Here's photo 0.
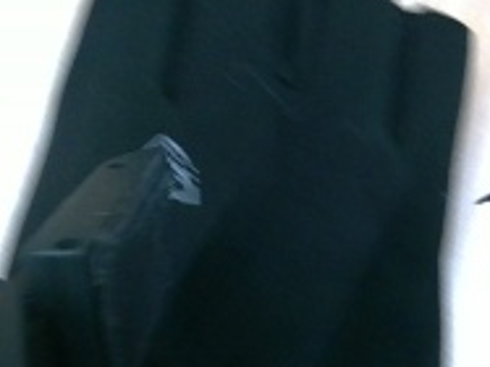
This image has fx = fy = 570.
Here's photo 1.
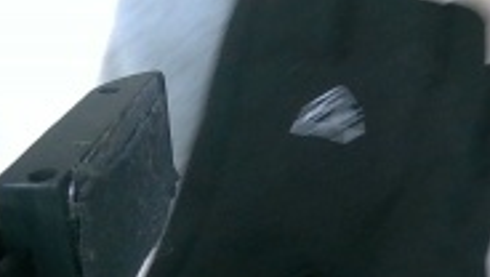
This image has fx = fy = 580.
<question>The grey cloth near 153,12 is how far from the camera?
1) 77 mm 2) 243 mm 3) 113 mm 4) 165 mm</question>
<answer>2) 243 mm</answer>
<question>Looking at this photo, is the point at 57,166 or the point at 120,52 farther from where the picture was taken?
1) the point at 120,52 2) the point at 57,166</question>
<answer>1) the point at 120,52</answer>
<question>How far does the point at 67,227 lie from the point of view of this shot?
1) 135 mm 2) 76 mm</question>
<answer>2) 76 mm</answer>
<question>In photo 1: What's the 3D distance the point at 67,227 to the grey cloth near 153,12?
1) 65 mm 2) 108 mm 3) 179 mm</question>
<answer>3) 179 mm</answer>
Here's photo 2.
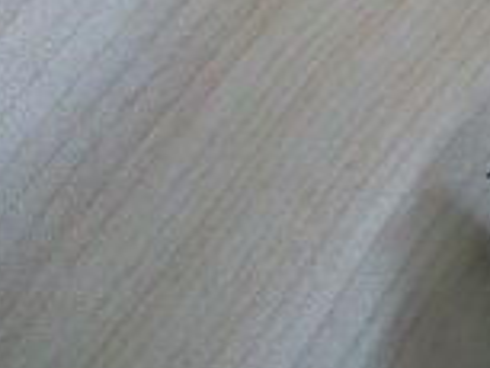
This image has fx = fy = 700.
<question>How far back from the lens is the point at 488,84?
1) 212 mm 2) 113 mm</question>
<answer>2) 113 mm</answer>
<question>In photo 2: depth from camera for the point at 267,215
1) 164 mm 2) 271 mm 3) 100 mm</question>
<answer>3) 100 mm</answer>
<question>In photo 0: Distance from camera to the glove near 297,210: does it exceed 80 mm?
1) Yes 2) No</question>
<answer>1) Yes</answer>
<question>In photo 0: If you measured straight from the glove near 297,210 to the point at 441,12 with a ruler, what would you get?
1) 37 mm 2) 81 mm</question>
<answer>2) 81 mm</answer>
